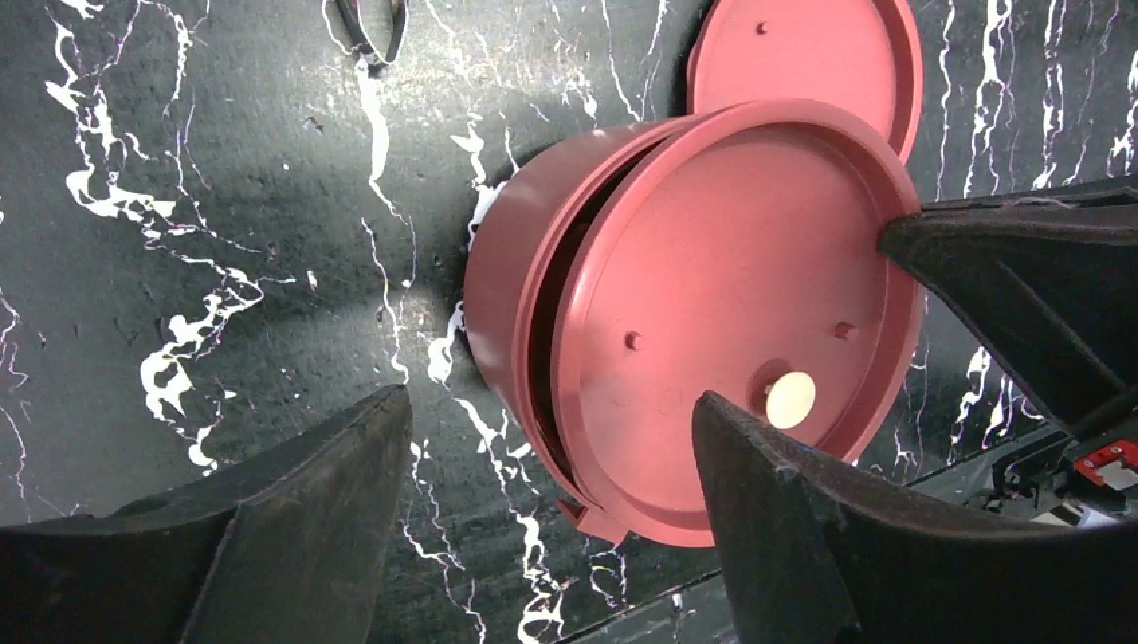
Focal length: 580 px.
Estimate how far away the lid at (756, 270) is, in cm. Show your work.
True span ≈ 14.0 cm
Endpoints: (655, 540), (819, 104)
Span in pixels = √((819 − 655)² + (540 − 104)²) = 466 px
Depth = focal length × true span / span in pixels = 580 × 14.0 / 466 = 17.4 cm
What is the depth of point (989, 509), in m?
0.46
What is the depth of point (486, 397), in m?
0.28
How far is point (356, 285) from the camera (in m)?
0.24
